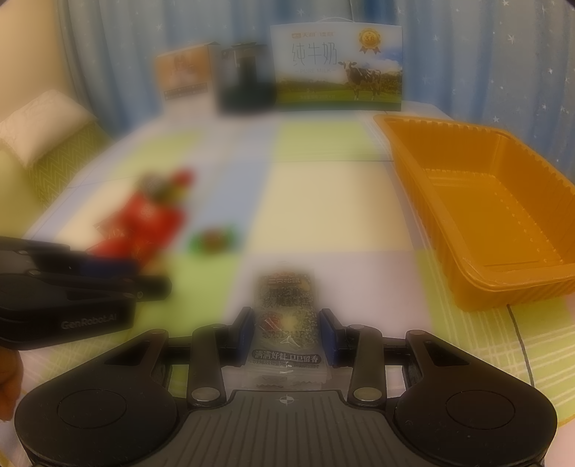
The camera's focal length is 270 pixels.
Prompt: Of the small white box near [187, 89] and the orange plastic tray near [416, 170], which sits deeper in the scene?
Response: the small white box

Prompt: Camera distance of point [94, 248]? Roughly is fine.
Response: 0.21 m

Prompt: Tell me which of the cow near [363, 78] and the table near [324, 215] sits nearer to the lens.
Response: the table

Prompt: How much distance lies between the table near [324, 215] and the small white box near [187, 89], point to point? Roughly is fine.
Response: 0.49 m

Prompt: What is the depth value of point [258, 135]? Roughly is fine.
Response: 0.45 m

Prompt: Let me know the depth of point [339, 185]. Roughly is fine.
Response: 0.31 m

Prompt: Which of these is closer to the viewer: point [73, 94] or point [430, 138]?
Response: point [430, 138]

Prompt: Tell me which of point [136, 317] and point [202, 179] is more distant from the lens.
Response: point [202, 179]

